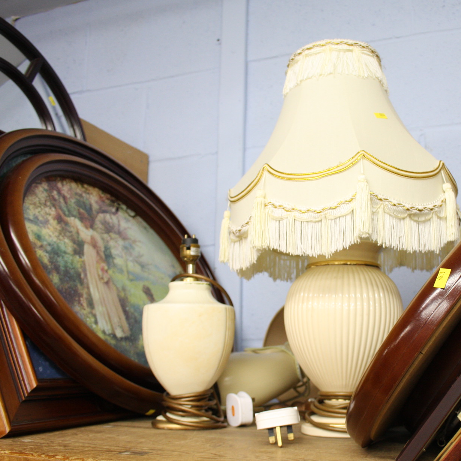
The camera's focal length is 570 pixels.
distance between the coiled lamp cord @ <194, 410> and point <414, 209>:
38 cm
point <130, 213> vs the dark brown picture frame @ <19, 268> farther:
point <130, 213>
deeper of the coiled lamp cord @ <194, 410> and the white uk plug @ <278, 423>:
the coiled lamp cord
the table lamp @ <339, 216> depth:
66 cm
